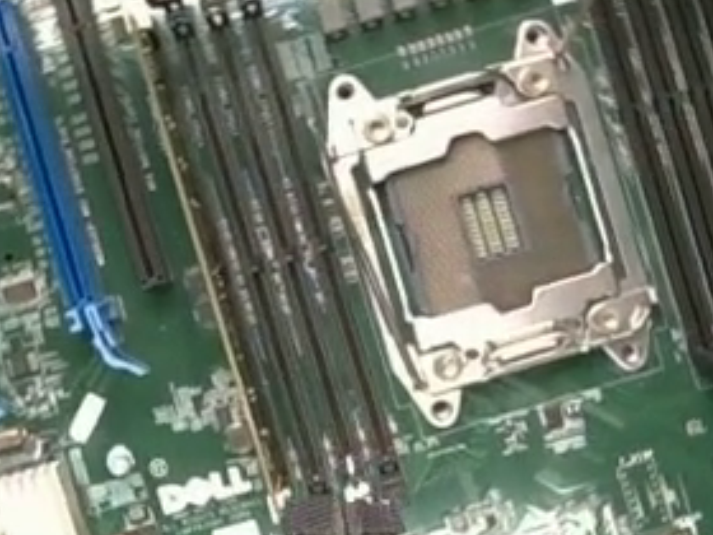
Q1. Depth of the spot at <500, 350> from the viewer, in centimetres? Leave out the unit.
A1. 28.8

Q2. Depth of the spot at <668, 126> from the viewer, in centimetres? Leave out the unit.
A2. 28.9

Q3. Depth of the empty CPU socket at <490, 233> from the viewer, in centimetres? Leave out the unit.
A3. 28.9

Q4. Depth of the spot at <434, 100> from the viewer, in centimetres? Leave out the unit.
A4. 28.7

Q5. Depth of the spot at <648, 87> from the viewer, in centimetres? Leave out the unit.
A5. 29.1

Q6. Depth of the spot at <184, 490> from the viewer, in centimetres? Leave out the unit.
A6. 29.0

